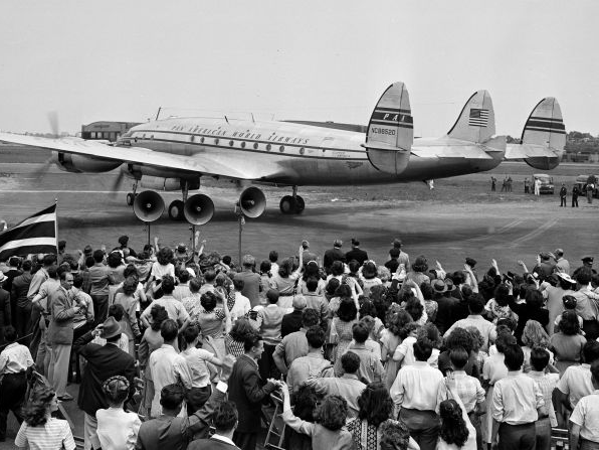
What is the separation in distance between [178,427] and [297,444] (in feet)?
3.73

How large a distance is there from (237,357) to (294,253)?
49.3ft

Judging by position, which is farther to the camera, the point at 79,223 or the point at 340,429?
the point at 79,223

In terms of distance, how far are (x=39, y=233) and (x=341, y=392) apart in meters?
9.48

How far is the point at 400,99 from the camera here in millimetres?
24232

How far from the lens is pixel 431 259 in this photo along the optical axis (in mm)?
22357

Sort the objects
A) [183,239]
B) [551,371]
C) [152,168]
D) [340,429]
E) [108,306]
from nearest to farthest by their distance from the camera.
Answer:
[340,429]
[551,371]
[108,306]
[183,239]
[152,168]

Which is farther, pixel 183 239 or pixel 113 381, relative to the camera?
pixel 183 239

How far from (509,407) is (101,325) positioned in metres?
4.63

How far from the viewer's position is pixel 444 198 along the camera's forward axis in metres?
44.4

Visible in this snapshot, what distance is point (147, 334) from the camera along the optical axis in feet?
30.1

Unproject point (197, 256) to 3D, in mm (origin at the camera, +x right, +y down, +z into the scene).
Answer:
(-2350, 718, 17022)

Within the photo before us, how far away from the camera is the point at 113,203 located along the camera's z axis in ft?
126

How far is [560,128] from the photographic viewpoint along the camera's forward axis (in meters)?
29.9

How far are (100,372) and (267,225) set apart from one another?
71.8 feet

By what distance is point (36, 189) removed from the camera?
156ft

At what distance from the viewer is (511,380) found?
729 cm

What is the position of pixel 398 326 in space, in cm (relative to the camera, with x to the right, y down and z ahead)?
(118, 121, 876)

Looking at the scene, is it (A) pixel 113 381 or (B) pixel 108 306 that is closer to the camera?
(A) pixel 113 381

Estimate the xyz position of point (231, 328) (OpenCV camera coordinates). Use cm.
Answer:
(-80, 122, 866)

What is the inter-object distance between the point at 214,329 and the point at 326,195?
34.9 metres

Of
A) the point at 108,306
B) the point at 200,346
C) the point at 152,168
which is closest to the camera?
the point at 200,346

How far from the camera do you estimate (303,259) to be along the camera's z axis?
14.5m
